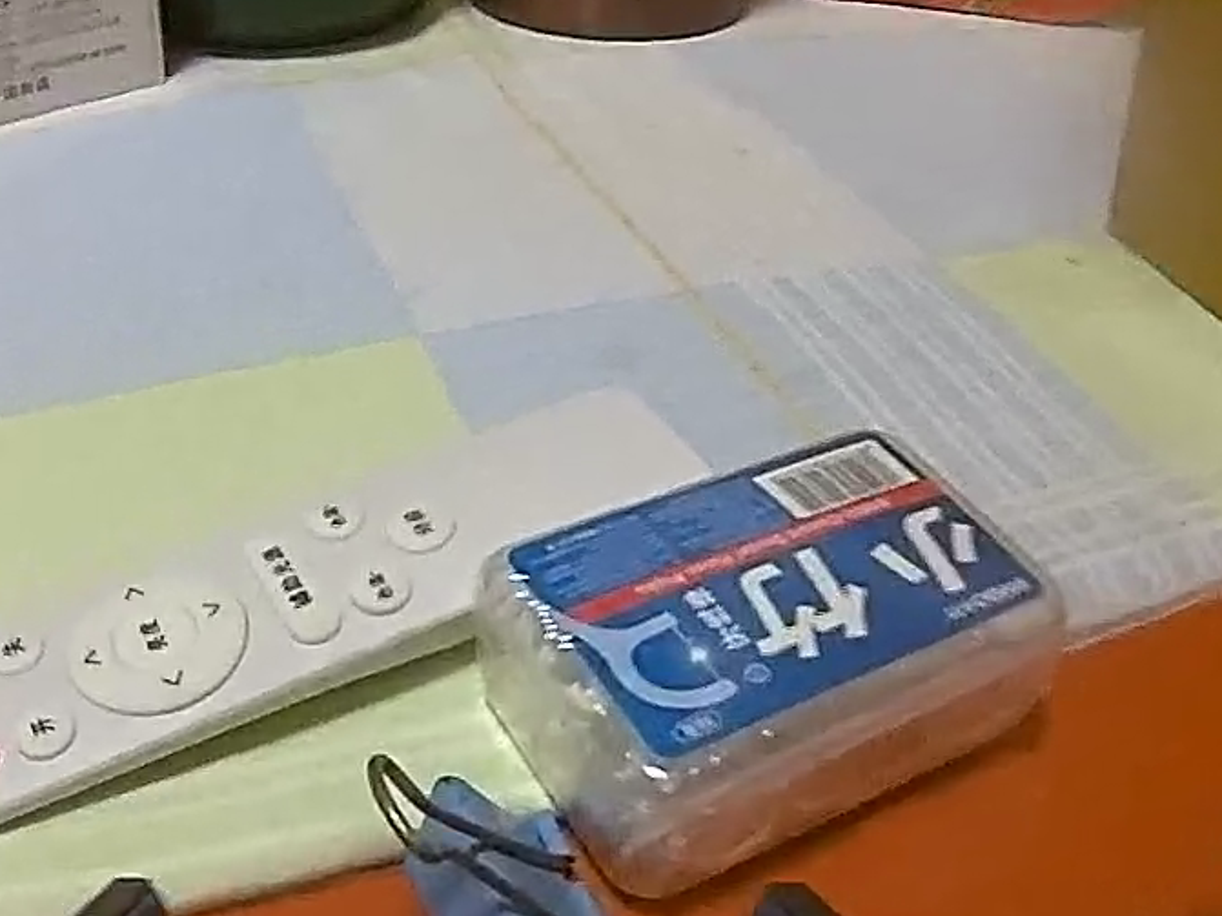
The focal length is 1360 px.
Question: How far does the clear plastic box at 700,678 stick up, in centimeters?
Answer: approximately 3.2 centimeters

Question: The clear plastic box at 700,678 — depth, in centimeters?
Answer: approximately 19.0 centimeters

